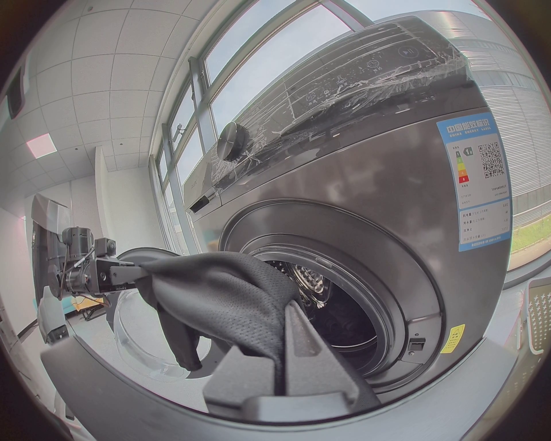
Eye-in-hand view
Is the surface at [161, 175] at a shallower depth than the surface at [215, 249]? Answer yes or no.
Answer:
no
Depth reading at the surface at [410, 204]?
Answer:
It's roughly 97 mm from the lens.
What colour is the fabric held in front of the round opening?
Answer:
Black
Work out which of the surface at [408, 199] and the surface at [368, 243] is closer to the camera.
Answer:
That would be the surface at [408, 199].
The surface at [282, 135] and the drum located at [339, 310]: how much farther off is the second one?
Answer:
The drum located at [339, 310] is 195 mm farther back.
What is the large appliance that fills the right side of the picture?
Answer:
A front-loading washing machine
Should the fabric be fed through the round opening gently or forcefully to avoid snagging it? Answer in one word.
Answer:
Gently
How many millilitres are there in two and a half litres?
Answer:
2500 millilitres
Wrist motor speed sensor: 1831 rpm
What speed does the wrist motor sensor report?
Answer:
1831 rpm
